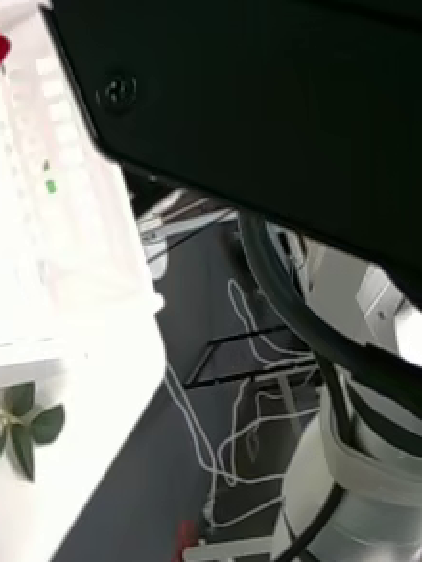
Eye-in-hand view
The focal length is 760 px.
distance camera pixel 225,330
Measure in cm. 389 cm.
distance camera pixel 361,549
Measure in cm. 35 cm.
distance camera pixel 242,340
Measure in cm. 389 cm.
distance camera pixel 192,365
Measure in cm. 332 cm.
